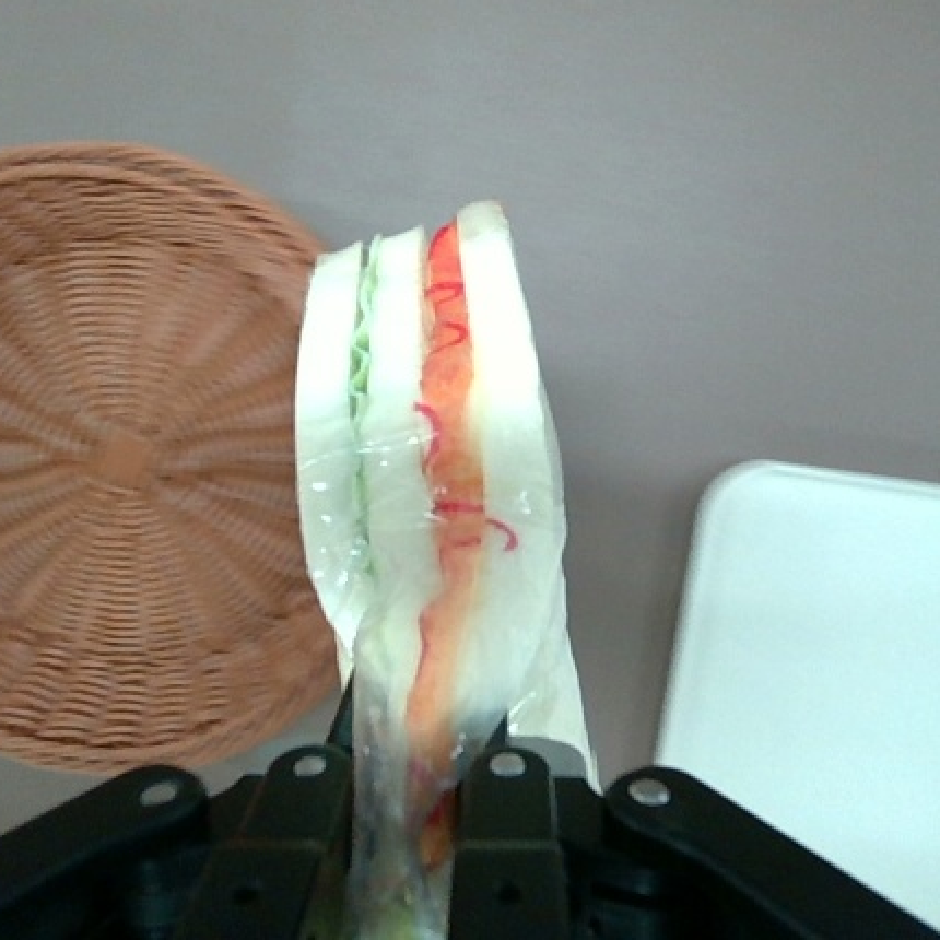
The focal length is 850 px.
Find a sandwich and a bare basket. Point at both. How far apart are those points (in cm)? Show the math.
Sandwich: at (427, 503), depth ≈ 15.0 cm
Bare basket: at (55, 449), depth ≈ 42.5 cm
Difference in the image plane ≈ 21.0 cm
Depth difference = 42.5 - 15.0 = 27.5 cm
Distance = √(difference in the image plane² + depth difference²) = √(21.0² + 27.5²) = 34.6 cm
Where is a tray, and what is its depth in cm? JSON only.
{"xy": [930, 702], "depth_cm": 45.4}
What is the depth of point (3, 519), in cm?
42.9
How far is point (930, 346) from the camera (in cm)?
43.4
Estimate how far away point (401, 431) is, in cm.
15.8
